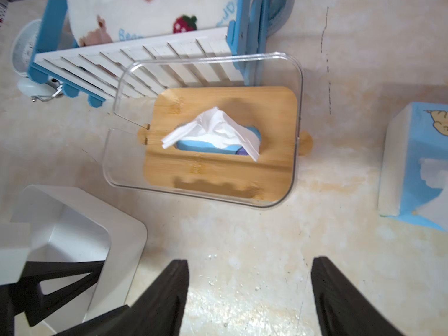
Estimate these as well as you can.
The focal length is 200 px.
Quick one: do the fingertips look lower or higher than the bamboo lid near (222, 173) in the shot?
In the shot, the fingertips appear lower than the bamboo lid near (222, 173).
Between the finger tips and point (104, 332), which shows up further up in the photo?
The finger tips are further up in the photo.
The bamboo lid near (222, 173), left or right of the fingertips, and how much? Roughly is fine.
Maybe 0.03 m to the left.
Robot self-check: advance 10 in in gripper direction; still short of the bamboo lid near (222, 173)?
No.
